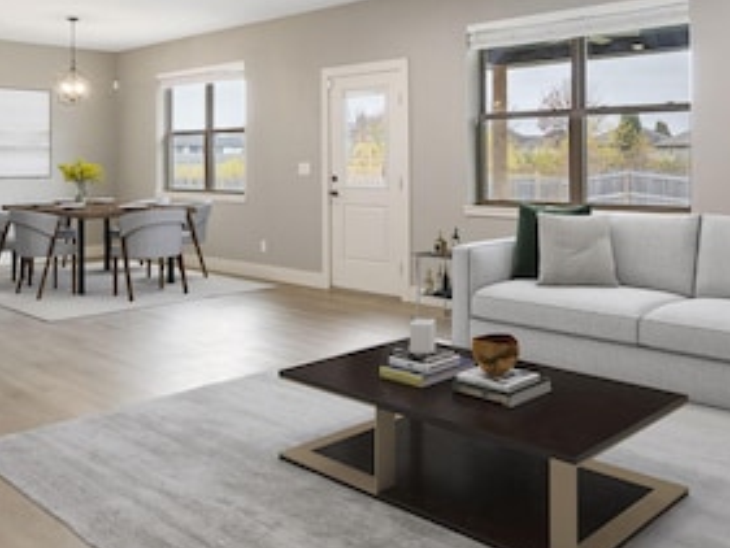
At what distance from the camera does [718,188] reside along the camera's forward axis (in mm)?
4848

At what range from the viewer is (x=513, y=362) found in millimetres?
2768

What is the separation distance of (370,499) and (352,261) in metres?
4.44

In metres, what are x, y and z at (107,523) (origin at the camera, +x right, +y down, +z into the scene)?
(-0.84, 0.80, 2.67)

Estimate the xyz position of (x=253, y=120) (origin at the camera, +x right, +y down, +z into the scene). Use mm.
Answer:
(-1158, -1607, 7945)

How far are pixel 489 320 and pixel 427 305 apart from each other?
1854 millimetres

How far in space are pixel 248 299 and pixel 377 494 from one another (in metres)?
4.10

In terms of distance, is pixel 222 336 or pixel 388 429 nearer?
pixel 388 429

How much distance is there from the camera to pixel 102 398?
400 centimetres

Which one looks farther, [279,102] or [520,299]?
[279,102]

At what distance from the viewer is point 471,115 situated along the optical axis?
609cm

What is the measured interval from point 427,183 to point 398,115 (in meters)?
0.66

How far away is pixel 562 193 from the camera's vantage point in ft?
18.9

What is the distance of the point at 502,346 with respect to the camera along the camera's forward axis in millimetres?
2755

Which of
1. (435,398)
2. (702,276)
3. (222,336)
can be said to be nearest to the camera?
(435,398)

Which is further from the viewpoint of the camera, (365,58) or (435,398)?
(365,58)

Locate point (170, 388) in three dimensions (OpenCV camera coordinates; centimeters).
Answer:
(-101, 58, 417)

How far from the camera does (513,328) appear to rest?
4447 millimetres

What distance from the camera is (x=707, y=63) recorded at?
15.6ft

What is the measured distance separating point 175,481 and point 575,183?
378cm

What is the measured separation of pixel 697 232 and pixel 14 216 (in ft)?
17.7

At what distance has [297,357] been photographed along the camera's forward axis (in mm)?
4812

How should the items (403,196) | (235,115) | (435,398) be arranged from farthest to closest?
(235,115)
(403,196)
(435,398)
